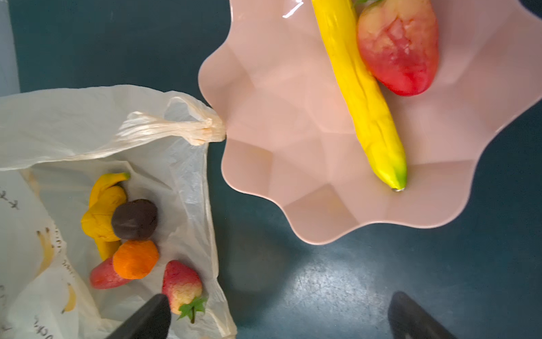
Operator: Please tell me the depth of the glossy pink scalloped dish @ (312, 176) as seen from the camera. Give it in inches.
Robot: around 8.9 in
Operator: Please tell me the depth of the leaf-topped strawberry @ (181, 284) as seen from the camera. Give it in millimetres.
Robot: around 313 mm
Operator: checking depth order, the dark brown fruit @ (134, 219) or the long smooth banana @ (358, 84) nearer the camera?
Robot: the long smooth banana
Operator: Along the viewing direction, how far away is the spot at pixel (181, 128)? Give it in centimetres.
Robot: around 19.9 cm
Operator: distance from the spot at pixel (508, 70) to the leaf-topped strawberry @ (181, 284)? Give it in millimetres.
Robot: around 383 mm
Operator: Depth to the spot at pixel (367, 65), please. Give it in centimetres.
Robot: around 19.3 cm
